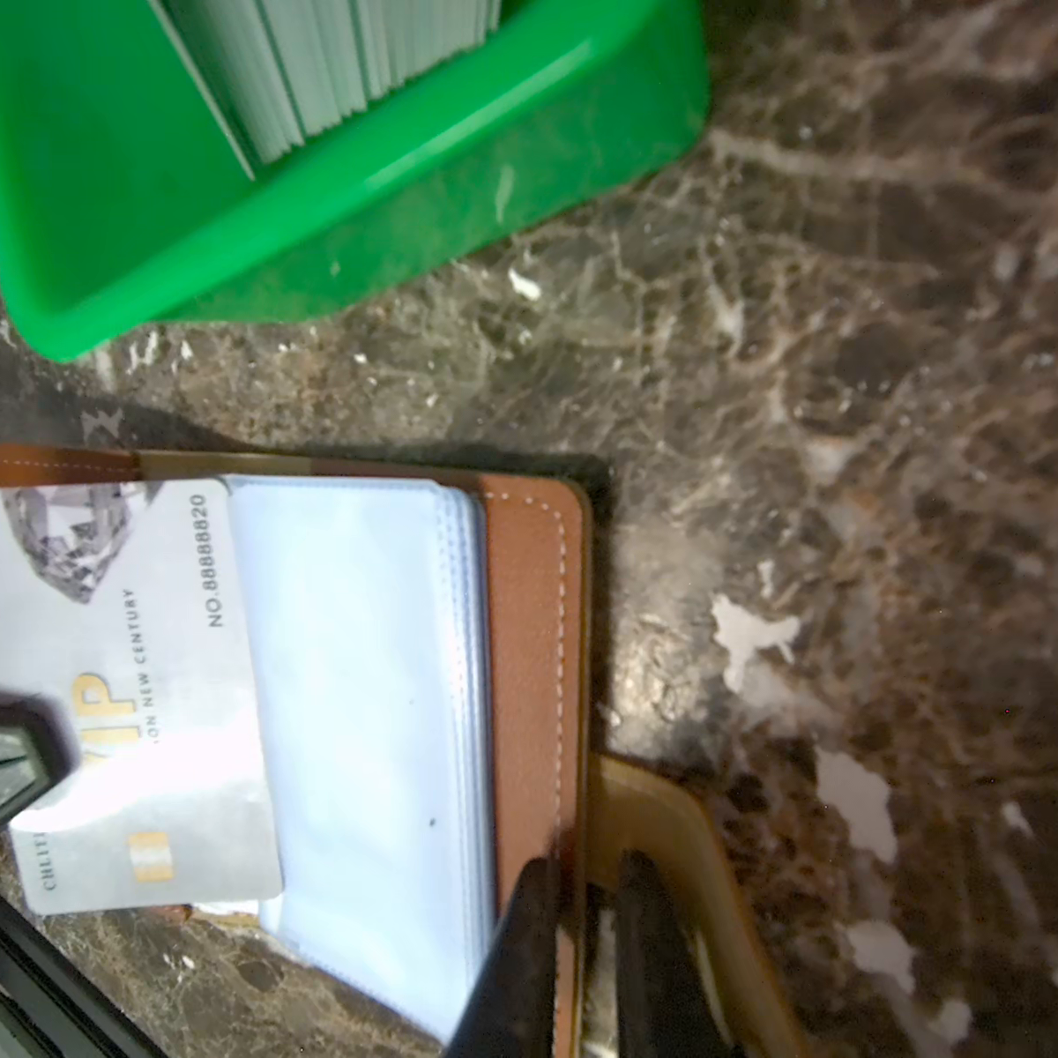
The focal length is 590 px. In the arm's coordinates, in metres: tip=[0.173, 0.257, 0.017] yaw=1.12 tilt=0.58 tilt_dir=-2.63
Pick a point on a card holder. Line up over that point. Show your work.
Card holder: pixel (361, 556)
Where the gripper would land: (579, 883)
Error right in the image ≈ -0.036 m
Error up in the image ≈ 0.048 m
Image right, in the arm's axes = (cos(yaw), sin(yaw)) = (cos(1.12), sin(1.12)) = (0.436, 0.900)
Image up, in the arm's axes = (-sin(yaw), cos(yaw)) = (-0.900, 0.436)
Move = error right × image right + error up × image up = -0.036 × (0.436, 0.900) + 0.048 × (-0.900, 0.436) = (-0.059, -0.011) m
Goal = tip + move = (0.173, 0.257) + (-0.059, -0.011) = (0.114, 0.246) m
Length of the move = √((-0.059)² + (-0.011)²) = 0.060 m
Lined up before the move (within 0.02 m)? 0.060 ≥ 0.02, so no
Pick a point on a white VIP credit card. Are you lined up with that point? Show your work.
White VIP credit card: pixel (97, 570)
Where the gripper would land: (579, 883)
Error right in the image ≈ -0.089 m
Error up in the image ≈ 0.044 m
Image right, in the arm's axes = (cos(yaw), sin(yaw)) = (cos(1.12), sin(1.12)) = (0.436, 0.900)
Image up, in the arm's axes = (-sin(yaw), cos(yaw)) = (-0.900, 0.436)
Move = error right × image right + error up × image up = -0.089 × (0.436, 0.900) + 0.044 × (-0.900, 0.436) = (-0.078, -0.061) m
Goal = tip + move = (0.173, 0.257) + (-0.078, -0.061) = (0.095, 0.196) m
Length of the move = √((-0.078)² + (-0.061)²) = 0.099 m
Lined up (within 0.02 m)? 0.099 ≥ 0.02, so no
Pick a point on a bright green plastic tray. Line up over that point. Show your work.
Bright green plastic tray: pixel (132, 226)
Where the gripper would land: (579, 883)
Error right in the image ≈ -0.061 m
Error up in the image ≈ 0.095 m
Image right, in the arm's axes = (cos(yaw), sin(yaw)) = (cos(1.12), sin(1.12)) = (0.436, 0.900)
Image up, in the arm's axes = (-sin(yaw), cos(yaw)) = (-0.900, 0.436)
Move = error right × image right + error up × image up = -0.061 × (0.436, 0.900) + 0.095 × (-0.900, 0.436) = (-0.112, -0.013) m
Goal = tip + move = (0.173, 0.257) + (-0.112, -0.013) = (0.061, 0.244) m
Length of the move = √((-0.112)² + (-0.013)²) = 0.113 m
Lined up before the move (within 0.02 m)? 0.113 ≥ 0.02, so no
